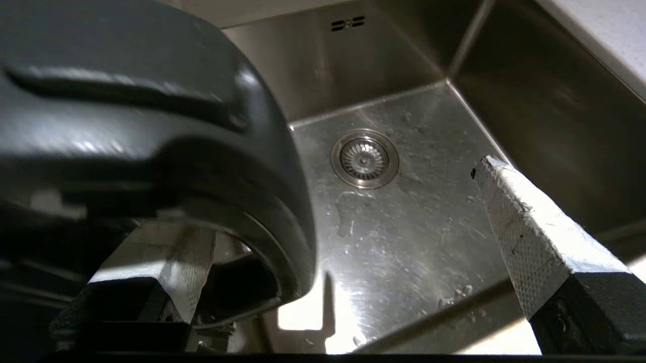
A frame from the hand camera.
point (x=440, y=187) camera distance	0.547 m.
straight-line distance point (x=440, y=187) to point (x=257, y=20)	0.375 m.
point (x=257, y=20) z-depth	0.381 m.
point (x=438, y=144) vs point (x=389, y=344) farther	Point (x=438, y=144).
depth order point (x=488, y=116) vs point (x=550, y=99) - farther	Point (x=488, y=116).
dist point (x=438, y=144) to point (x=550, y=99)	0.176 m.
